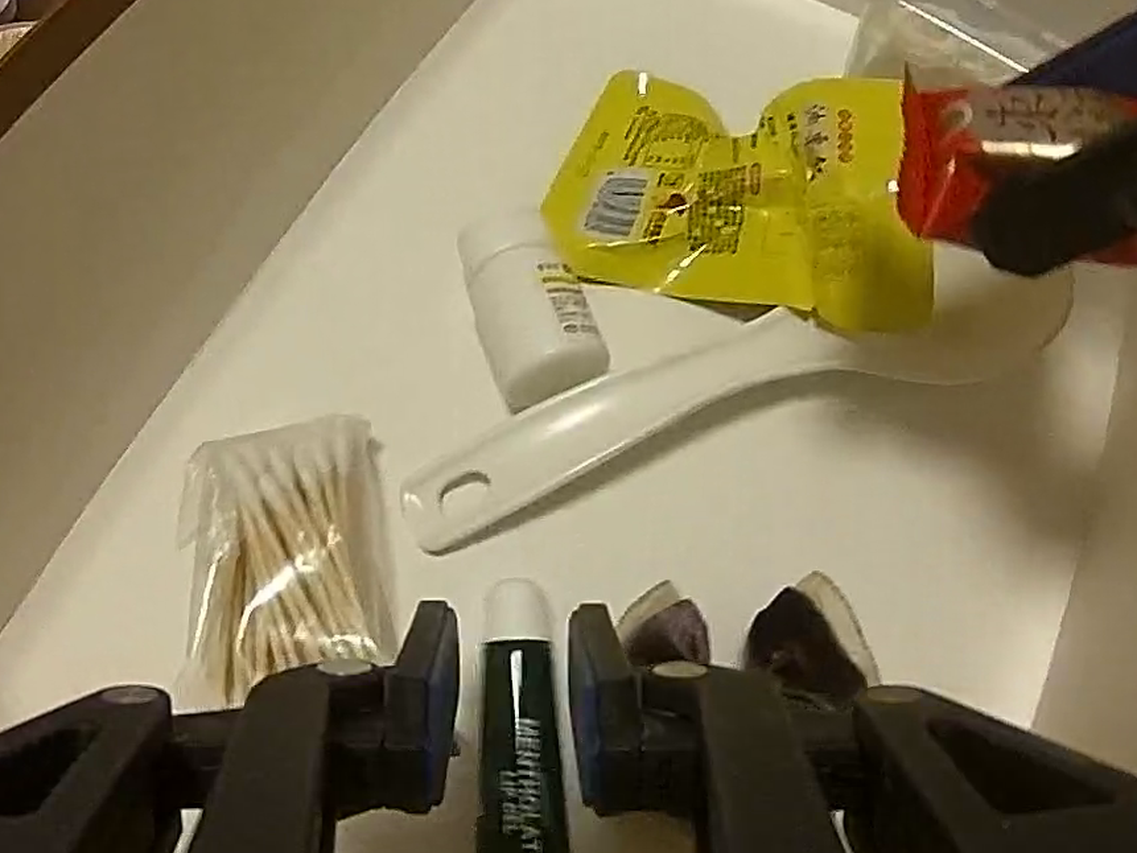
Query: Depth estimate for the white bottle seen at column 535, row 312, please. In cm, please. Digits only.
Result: 23
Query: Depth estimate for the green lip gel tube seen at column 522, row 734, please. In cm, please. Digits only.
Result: 20
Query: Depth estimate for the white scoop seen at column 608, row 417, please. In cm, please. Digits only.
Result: 23
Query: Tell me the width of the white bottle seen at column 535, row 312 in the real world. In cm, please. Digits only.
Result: 3
